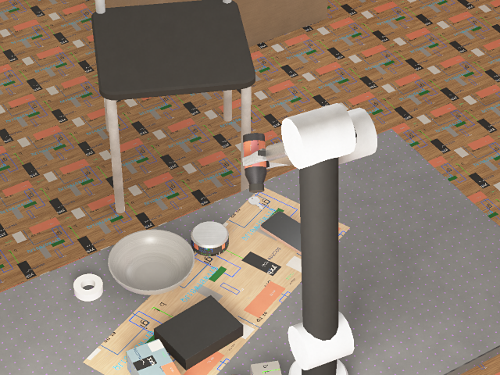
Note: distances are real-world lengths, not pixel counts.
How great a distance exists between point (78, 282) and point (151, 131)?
140.5 centimetres

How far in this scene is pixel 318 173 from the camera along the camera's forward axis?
2.22 m

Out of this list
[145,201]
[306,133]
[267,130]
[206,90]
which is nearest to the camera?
[306,133]

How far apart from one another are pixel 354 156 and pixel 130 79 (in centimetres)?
134.1

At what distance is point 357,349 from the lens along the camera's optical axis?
2.66 m

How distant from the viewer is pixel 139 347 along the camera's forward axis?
258.9 centimetres

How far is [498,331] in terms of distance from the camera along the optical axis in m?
2.70

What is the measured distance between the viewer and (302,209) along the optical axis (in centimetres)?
228.9

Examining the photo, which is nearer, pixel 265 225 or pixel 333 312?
pixel 333 312

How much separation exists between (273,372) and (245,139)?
0.46m

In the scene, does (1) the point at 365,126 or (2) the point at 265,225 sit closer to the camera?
(1) the point at 365,126

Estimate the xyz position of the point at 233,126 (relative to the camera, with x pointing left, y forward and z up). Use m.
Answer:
(0.054, 4.144, 0.196)

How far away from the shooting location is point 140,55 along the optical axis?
365.6 centimetres

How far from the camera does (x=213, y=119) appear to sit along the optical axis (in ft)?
13.69

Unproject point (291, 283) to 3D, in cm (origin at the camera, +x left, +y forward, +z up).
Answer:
(-9.0, 280.0, -21.1)

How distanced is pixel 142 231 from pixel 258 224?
27.3cm

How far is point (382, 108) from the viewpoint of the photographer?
422.1 cm
